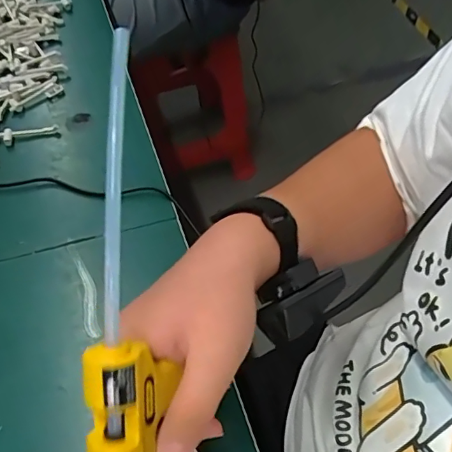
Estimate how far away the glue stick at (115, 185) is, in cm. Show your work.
Edges: (119, 27), (109, 346)
True size ~ 16.1 cm
Size in pixels = sqrt((119 - 109)**2 + (346 - 27)**2) = 319 px
Focal length ~ 480 px
Depth = focal length * true size / size in pixels = 480 * 16.1 / 319 = 24.2 cm
